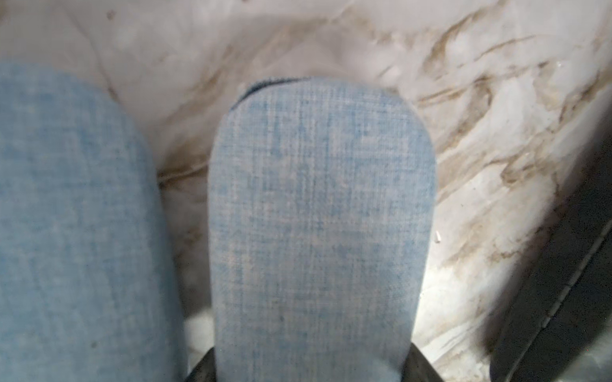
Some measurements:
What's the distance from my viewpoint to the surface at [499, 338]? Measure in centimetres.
approx. 11.5 centimetres
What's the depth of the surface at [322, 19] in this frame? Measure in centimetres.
approx. 8.0 centimetres
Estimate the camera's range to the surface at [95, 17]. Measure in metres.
approx. 0.074 metres
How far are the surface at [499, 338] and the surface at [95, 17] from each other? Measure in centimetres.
approx. 18.3 centimetres
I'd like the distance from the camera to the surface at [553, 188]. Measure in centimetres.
approx. 10.4 centimetres
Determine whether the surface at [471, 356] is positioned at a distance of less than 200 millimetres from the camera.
yes
